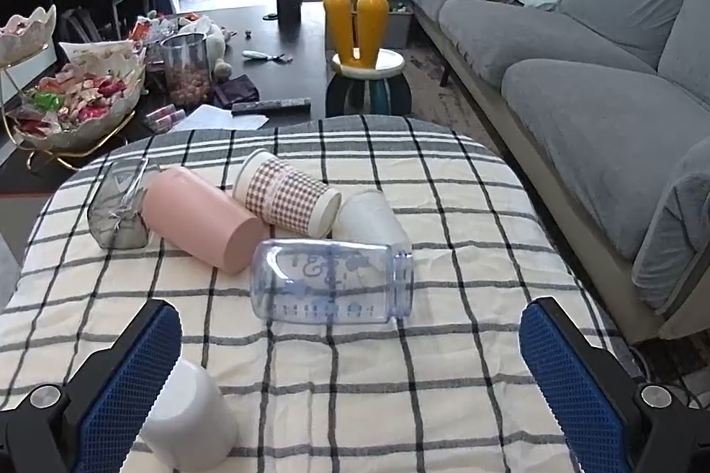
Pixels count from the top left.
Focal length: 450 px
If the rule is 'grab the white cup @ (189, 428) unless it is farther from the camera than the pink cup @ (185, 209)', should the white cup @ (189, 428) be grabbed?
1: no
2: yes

2: yes

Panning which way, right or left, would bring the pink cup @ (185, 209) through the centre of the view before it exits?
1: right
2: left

2: left

